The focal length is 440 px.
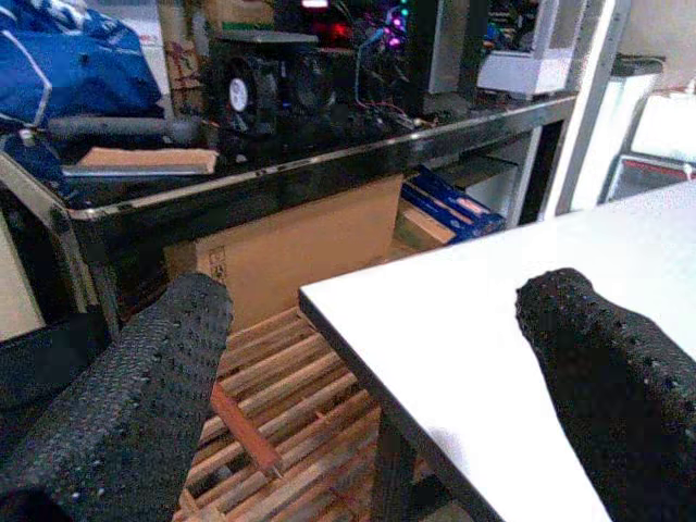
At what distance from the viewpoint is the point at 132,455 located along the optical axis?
0.060 meters

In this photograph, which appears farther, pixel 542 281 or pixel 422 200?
pixel 422 200

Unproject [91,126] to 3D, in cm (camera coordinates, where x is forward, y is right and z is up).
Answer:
(59.5, -34.2, 17.2)

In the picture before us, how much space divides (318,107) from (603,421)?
0.854 m

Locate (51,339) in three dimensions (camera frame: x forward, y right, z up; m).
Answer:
(0.903, -0.602, -0.175)

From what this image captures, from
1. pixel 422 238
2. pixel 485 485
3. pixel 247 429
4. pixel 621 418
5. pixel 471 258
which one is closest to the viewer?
pixel 621 418

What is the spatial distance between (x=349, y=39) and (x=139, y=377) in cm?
97.6

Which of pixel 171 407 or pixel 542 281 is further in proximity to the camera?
pixel 542 281

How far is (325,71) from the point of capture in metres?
0.849

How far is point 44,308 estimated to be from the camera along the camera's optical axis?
1.034m

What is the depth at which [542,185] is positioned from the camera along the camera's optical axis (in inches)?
53.56

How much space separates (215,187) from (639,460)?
1.684ft

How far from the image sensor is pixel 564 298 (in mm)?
87

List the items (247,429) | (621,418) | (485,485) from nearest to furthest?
1. (621,418)
2. (485,485)
3. (247,429)

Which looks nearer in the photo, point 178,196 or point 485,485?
point 485,485

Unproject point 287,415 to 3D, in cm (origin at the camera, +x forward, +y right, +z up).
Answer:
(48.2, -6.3, -17.7)

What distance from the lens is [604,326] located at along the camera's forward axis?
0.074m

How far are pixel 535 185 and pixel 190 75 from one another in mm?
1042

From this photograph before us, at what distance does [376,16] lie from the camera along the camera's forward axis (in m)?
0.862

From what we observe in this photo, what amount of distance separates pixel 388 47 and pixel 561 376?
839 mm

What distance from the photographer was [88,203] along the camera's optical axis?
1.469 ft

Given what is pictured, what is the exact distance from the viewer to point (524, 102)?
3.517ft

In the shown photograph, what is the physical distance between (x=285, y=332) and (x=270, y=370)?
0.077 metres
